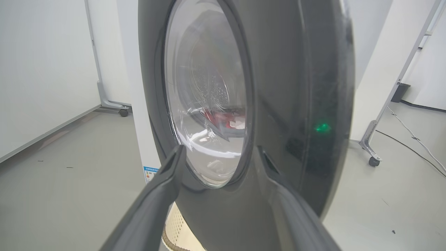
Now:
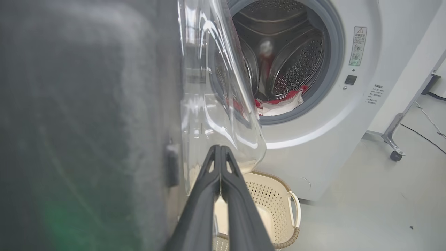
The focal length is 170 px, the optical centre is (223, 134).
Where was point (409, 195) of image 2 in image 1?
[389, 200]
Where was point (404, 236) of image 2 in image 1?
[386, 242]
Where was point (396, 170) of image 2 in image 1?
[376, 176]
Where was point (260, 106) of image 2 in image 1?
[233, 120]
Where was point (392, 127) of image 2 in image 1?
[368, 134]
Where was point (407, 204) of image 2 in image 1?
[387, 209]
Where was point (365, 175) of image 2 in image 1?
[345, 182]
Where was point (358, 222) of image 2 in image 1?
[340, 231]
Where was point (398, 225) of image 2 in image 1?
[380, 231]
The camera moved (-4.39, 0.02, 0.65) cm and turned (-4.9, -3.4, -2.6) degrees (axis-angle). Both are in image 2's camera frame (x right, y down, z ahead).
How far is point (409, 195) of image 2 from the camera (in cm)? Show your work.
In image 1: (389, 200)
Lens distortion: too large to triangulate
Depth by eye ≈ 73.6 cm
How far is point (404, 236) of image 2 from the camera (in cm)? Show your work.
In image 1: (386, 242)
Lens distortion: too large to triangulate
Depth by eye ≈ 56.9 cm
